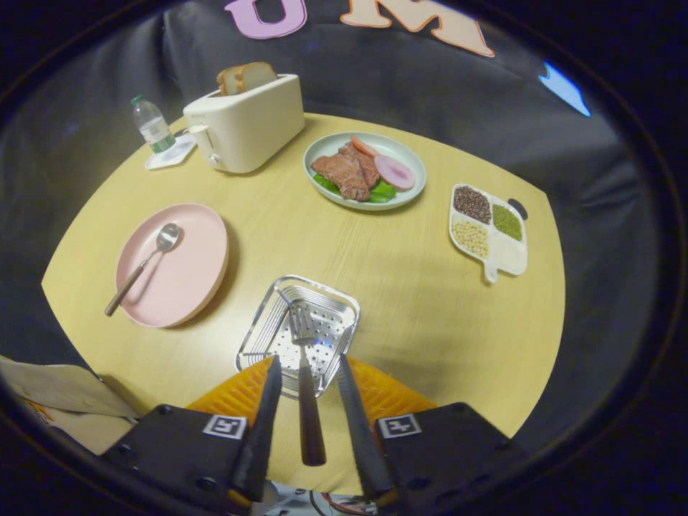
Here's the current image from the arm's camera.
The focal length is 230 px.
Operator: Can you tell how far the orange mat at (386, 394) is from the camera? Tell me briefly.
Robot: Roughly 0.092 m.
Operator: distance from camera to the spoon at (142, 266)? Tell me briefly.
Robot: Looks like 0.248 m.
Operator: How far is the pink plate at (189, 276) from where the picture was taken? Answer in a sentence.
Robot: I'd estimate 0.274 m.
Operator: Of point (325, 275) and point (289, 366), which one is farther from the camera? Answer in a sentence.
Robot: Point (325, 275) is more distant.
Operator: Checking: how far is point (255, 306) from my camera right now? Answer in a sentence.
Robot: The depth is 0.272 m.
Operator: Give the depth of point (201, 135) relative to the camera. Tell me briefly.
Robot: 0.275 m, roughly.
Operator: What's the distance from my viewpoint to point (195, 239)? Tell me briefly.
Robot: 0.300 m.
